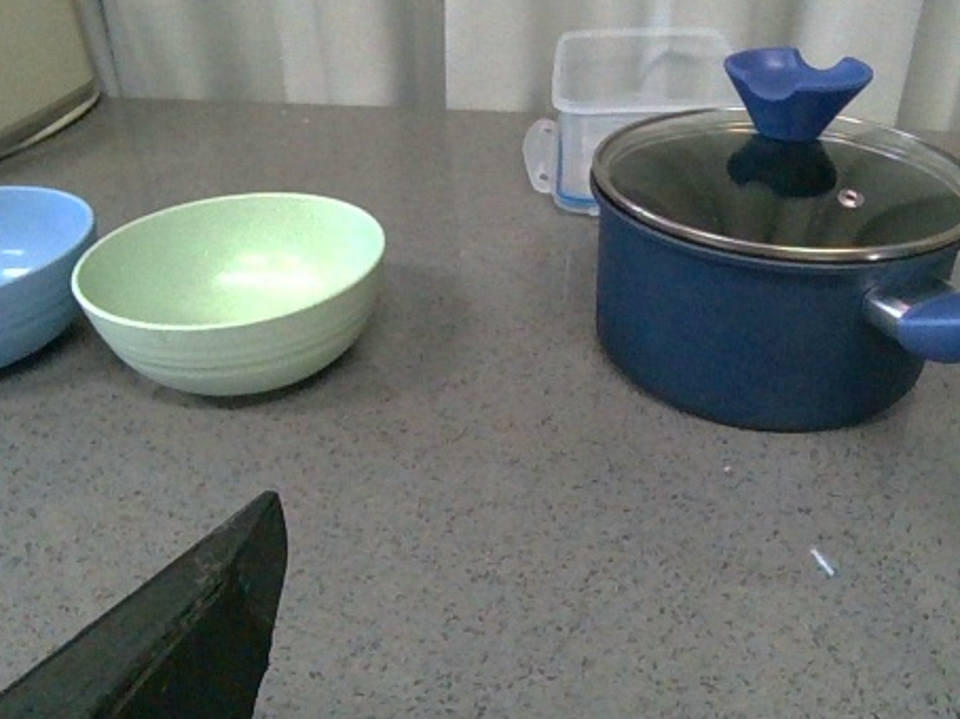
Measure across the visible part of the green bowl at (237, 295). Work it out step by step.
Real size ≈ 12.5 cm
Edge pixels: (75, 293), (375, 293)
Size in the image = 375 − 75 = 300 px
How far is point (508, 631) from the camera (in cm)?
27.2
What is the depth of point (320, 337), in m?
0.36
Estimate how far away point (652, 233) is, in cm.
32.9
